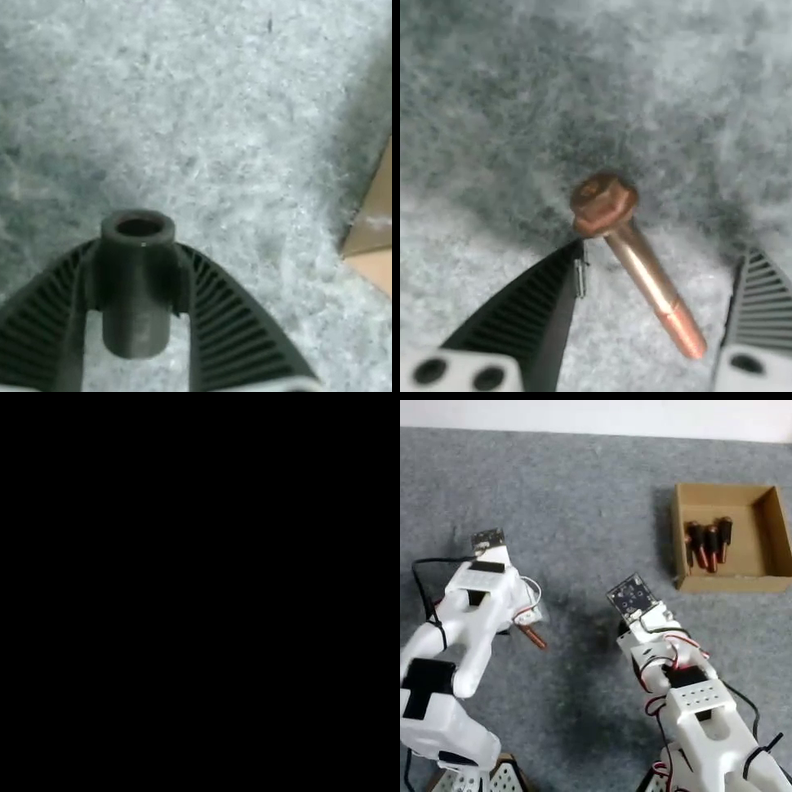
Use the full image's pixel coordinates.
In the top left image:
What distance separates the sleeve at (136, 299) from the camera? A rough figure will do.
11 centimetres.
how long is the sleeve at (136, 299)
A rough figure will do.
4 centimetres.
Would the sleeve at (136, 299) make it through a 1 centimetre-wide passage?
Nope.
